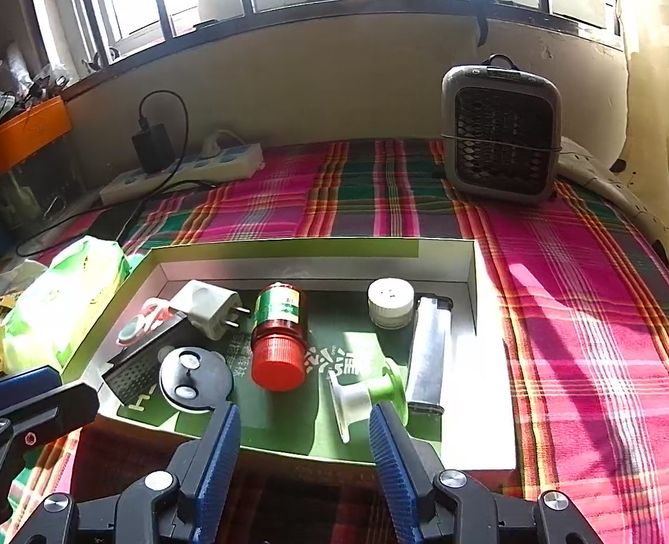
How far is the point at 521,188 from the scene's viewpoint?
0.313 m

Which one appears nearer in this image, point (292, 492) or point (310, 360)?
point (292, 492)

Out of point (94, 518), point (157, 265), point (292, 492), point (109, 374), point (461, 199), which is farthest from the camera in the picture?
point (461, 199)

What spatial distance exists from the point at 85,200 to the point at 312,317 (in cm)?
55.4

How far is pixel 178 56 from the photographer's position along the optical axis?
1.468 ft

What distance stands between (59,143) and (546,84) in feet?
2.429

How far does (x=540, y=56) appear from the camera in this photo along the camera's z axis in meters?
0.377

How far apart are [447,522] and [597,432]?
0.470 feet

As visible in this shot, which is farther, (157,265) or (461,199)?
(461,199)

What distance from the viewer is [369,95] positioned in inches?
18.53

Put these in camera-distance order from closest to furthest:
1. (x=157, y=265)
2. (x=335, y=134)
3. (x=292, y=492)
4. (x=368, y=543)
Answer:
(x=368, y=543), (x=292, y=492), (x=157, y=265), (x=335, y=134)

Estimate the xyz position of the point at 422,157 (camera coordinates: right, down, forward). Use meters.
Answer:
(0.116, -0.151, 0.444)

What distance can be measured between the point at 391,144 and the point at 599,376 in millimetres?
408

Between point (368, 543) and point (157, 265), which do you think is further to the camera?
point (157, 265)

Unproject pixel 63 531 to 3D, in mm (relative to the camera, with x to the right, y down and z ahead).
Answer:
(-56, 52, 43)

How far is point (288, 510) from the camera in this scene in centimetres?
13.4

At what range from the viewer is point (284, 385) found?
0.583ft

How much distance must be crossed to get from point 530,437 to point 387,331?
0.342ft

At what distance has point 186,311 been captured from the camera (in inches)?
8.52

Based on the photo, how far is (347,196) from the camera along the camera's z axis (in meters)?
0.366

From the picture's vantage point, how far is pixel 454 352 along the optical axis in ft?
0.638

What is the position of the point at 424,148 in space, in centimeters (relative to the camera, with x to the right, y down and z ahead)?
(12.6, -17.3, 46.8)

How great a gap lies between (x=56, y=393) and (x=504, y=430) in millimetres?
178
